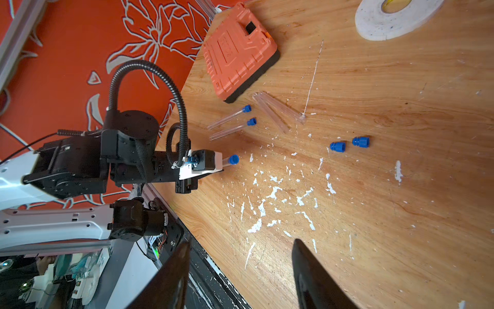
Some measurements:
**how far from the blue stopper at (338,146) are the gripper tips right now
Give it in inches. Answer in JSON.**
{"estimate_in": 10}

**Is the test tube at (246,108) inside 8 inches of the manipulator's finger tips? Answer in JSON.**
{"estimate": false}

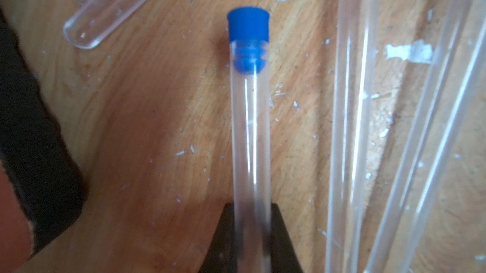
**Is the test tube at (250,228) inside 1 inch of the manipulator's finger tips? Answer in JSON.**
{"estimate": true}

